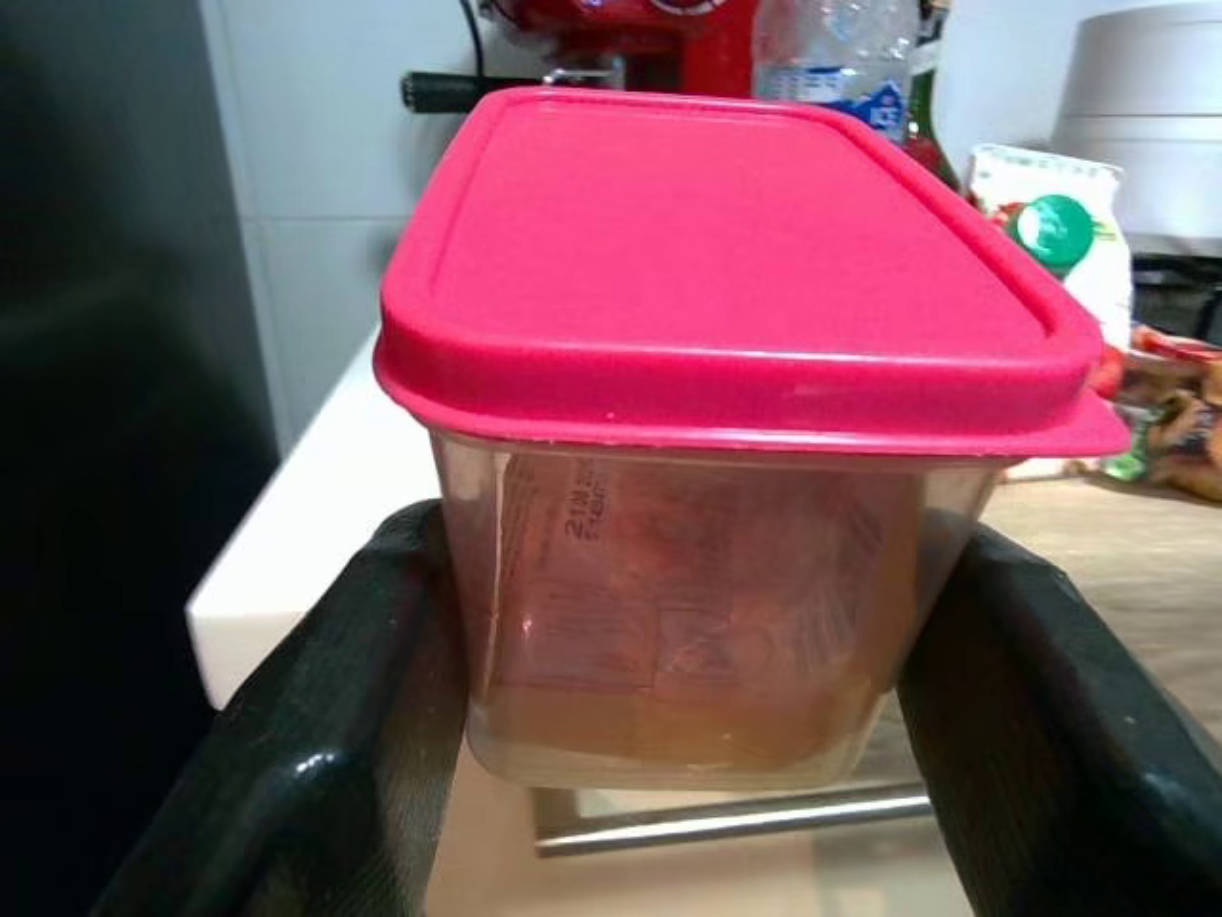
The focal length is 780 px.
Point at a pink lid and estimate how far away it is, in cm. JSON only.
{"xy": [625, 268], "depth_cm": 7.5}
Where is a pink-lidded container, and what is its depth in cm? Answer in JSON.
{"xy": [728, 371], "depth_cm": 6.0}
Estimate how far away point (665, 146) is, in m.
0.114
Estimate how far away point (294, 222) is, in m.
0.654
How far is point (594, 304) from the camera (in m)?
0.067
